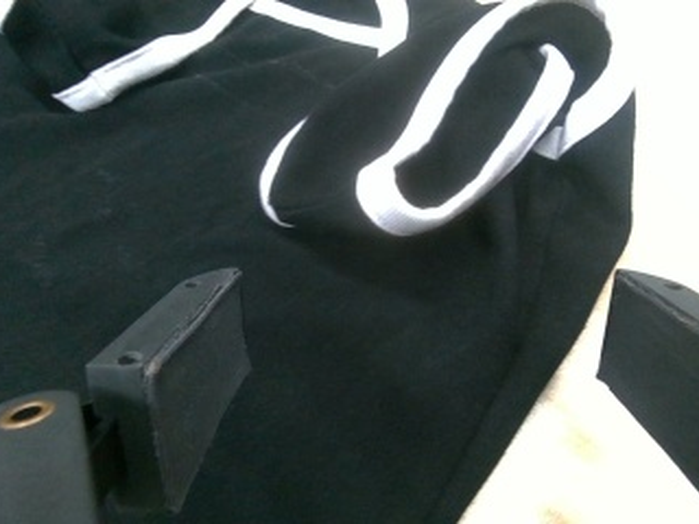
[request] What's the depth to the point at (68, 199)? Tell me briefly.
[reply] In camera coordinates, the point at (68, 199) has a depth of 17.8 centimetres.
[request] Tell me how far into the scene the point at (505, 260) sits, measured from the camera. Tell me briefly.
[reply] Relative to the camera, the point at (505, 260) sits at a depth of 14.3 centimetres.
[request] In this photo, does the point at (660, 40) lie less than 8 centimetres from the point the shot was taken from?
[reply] No
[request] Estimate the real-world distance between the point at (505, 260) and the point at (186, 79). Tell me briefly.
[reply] The estimated distance from the point at (186, 79) to the point at (505, 260) is 15.0 centimetres.
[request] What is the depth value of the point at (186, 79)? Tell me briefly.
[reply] Measured from the camera, the point at (186, 79) is 20.1 centimetres away.
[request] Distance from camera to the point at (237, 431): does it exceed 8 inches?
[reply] No
